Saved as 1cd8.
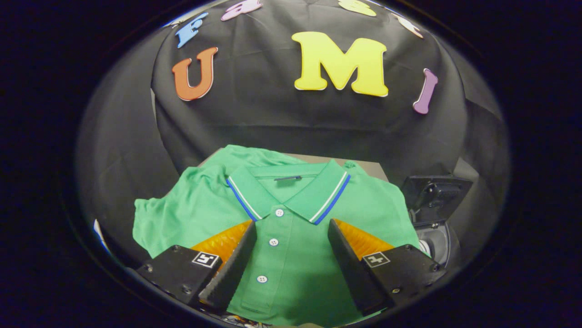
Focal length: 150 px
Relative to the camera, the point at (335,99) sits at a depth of 497 mm.
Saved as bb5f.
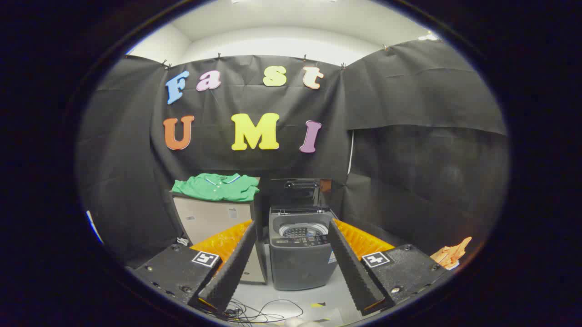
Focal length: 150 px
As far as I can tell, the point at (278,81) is 988 mm from the camera.
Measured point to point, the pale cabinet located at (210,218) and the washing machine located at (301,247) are 411 mm apart.
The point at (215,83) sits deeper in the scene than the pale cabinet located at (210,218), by 360 mm.
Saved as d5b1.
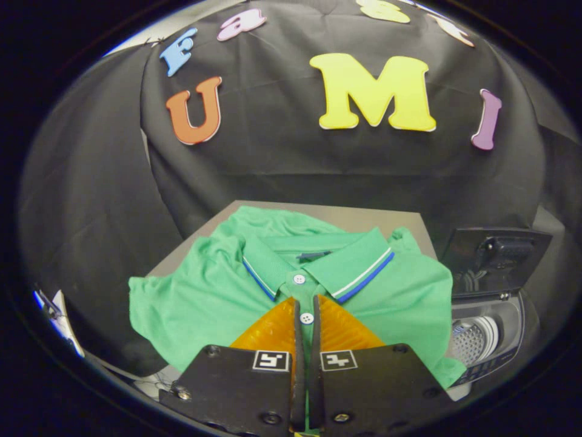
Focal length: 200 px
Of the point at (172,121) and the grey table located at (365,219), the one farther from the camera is the point at (172,121).
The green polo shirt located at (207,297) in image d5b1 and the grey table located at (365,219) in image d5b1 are 265 mm apart.
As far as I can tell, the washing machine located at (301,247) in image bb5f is 534 mm from the camera.
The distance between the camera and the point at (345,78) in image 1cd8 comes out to 422 mm.
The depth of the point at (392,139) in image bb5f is 761 mm.
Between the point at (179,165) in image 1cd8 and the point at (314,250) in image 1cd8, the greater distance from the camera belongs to the point at (179,165) in image 1cd8.
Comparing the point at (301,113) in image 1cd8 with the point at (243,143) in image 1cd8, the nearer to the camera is the point at (301,113) in image 1cd8.
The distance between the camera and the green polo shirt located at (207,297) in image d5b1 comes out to 169 mm.
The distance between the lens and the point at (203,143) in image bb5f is 965 mm.
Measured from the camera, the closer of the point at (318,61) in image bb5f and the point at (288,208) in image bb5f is the point at (288,208) in image bb5f.
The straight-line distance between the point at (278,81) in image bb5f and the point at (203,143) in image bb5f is 815 mm.
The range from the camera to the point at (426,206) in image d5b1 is 615 mm.
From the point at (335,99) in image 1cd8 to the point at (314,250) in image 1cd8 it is 557 mm.
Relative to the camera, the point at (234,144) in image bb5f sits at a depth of 1023 mm.
